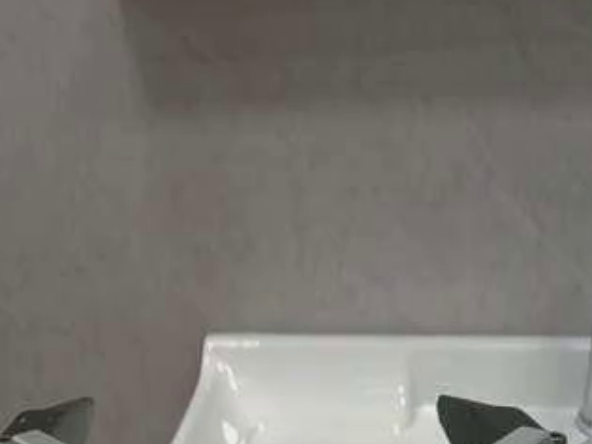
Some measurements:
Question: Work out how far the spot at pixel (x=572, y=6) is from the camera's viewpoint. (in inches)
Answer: 27.4 in

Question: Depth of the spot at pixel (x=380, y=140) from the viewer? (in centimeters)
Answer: 72.9 cm

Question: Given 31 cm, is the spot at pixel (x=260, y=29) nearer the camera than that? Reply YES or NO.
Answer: NO

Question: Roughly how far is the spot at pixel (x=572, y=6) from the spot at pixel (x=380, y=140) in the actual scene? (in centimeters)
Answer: 20.7 cm

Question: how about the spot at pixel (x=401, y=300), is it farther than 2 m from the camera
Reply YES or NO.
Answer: NO

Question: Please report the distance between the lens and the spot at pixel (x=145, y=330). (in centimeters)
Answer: 78.3 cm

